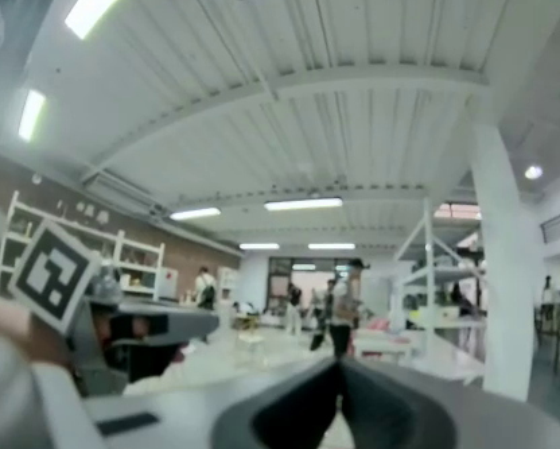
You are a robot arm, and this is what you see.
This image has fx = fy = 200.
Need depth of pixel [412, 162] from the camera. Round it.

Roughly 2.2 m from the viewpoint.

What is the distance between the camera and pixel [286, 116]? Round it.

I'd estimate 2.0 m.

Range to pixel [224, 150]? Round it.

Roughly 2.7 m from the viewpoint.

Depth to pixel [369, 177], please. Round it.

It's about 2.7 m away.

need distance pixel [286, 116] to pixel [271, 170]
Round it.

approx 1.0 m

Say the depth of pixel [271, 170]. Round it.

Roughly 3.0 m from the viewpoint.

